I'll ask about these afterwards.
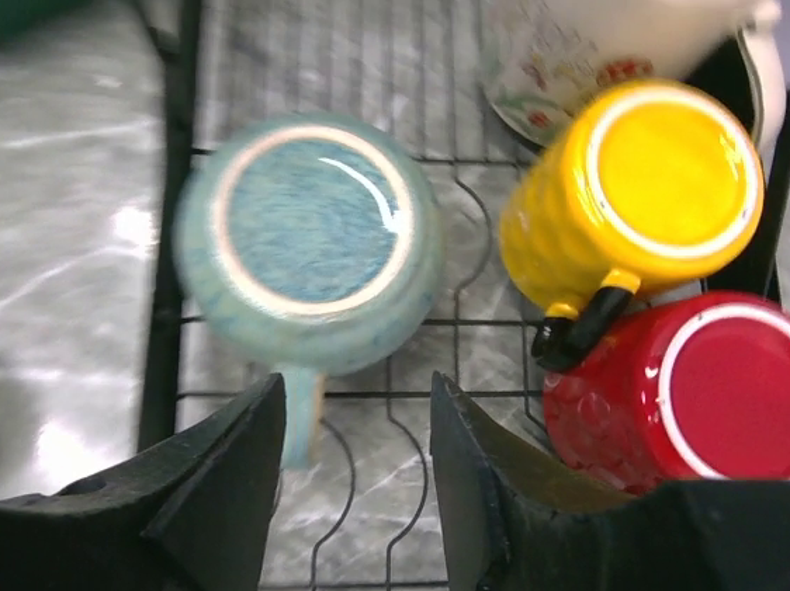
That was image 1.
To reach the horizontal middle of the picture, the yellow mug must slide left.
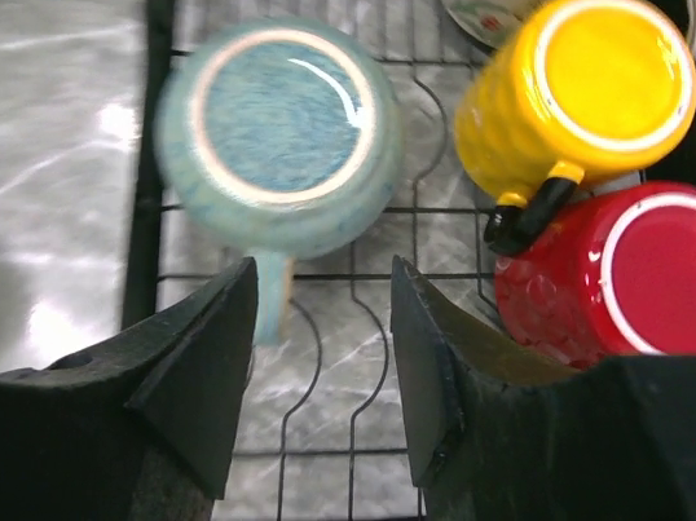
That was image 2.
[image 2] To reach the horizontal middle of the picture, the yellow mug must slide left.
